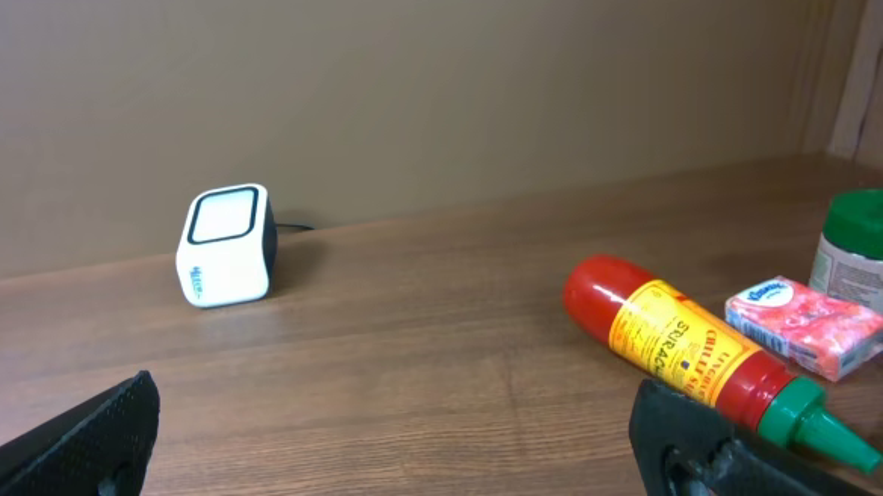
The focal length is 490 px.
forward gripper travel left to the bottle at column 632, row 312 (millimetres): 198
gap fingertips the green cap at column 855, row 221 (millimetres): 382
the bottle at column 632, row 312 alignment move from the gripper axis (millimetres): right by 156 and down by 117
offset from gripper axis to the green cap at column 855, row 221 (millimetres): right by 304 and down by 62
